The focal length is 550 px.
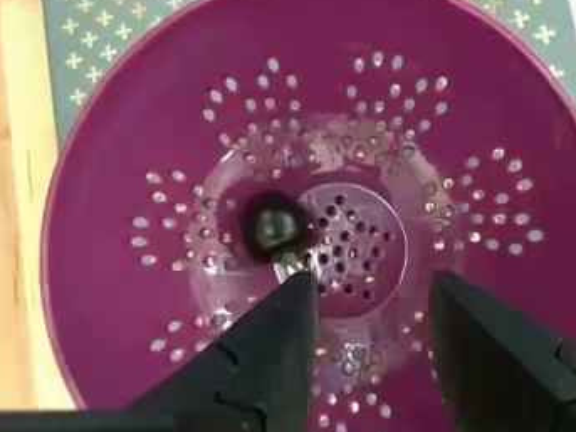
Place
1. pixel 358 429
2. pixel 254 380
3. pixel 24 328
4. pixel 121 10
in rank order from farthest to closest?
1. pixel 24 328
2. pixel 121 10
3. pixel 358 429
4. pixel 254 380

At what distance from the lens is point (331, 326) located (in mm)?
192

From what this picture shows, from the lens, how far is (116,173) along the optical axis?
0.17 metres

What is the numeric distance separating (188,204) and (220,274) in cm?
2.7

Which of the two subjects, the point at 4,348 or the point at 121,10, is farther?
the point at 4,348

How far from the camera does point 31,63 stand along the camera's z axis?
1.311 feet

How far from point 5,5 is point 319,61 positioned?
0.33 meters

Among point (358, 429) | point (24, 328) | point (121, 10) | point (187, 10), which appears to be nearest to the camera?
point (187, 10)

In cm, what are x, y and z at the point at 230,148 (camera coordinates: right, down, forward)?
(-1.9, -2.3, 19.1)

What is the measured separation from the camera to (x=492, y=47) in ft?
0.47

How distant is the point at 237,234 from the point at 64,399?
0.25 metres

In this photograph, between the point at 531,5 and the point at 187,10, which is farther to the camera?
the point at 531,5

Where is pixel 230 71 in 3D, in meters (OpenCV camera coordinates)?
(-0.018, -0.046, 0.174)

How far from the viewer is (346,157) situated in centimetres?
19.0

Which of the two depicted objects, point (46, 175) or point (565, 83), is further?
point (46, 175)

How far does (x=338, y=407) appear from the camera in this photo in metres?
0.18

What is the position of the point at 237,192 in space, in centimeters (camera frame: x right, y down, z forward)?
(-1.7, -0.8, 19.4)

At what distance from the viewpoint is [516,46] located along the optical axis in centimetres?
13.5

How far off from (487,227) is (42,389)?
32.9 centimetres

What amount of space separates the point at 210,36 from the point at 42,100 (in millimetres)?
277

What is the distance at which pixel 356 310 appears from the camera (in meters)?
0.19

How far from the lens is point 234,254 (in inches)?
7.64

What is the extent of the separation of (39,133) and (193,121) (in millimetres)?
256
